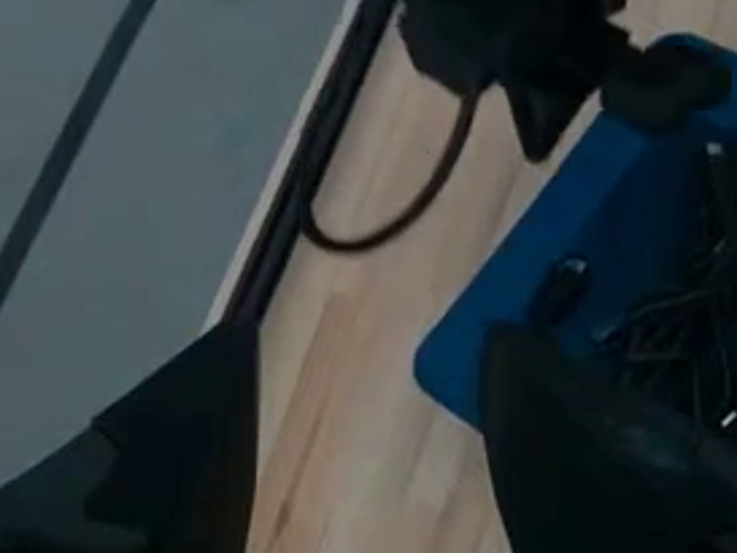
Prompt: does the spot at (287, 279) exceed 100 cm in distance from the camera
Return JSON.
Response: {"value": false}

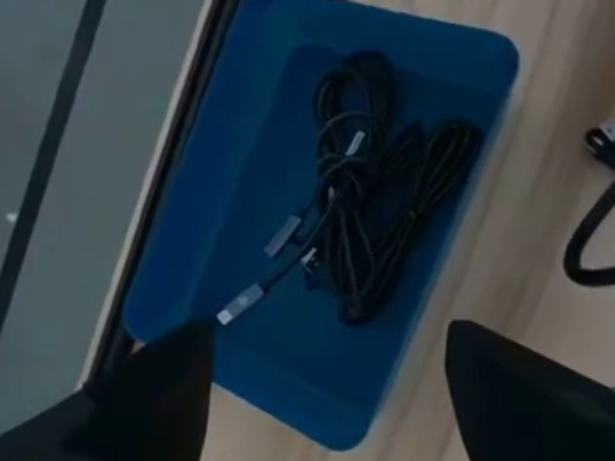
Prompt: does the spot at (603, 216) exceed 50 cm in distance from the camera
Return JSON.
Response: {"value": false}

